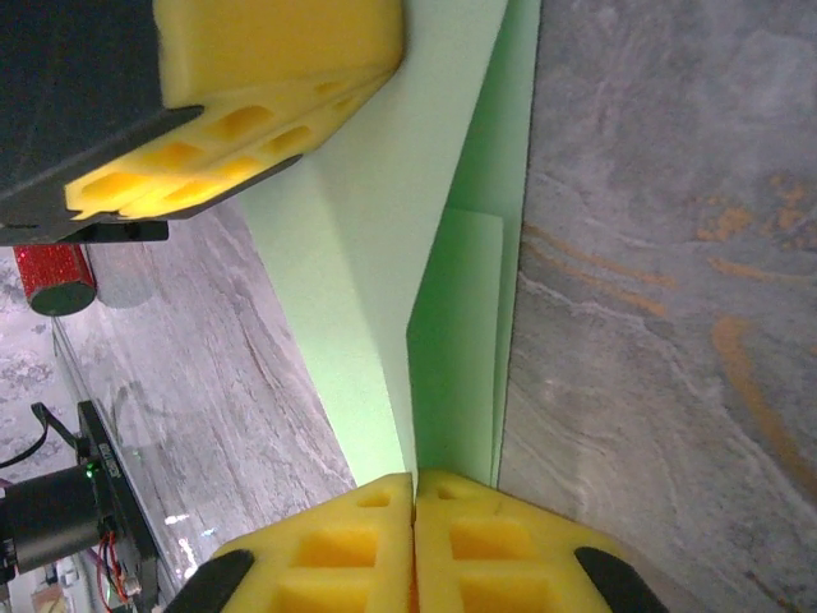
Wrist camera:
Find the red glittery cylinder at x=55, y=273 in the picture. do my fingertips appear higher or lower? Lower
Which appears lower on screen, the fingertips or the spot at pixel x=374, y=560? The spot at pixel x=374, y=560
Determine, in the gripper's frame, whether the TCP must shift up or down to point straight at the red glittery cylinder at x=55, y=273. Down
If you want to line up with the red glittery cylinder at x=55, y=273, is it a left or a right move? Left
